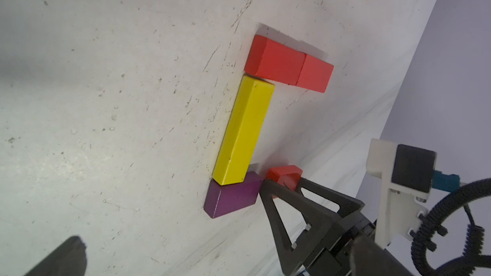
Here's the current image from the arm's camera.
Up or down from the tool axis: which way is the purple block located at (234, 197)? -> Move down.
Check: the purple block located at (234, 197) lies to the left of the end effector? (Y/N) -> N
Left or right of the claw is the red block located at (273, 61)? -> Should be right.
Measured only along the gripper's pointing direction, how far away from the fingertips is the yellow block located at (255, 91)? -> 13.3 cm from the fingertips.
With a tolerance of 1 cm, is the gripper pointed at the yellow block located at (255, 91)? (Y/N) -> N
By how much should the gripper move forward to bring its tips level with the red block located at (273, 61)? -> Approximately 14.4 cm.
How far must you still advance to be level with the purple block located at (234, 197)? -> About 11.9 cm, forward only.
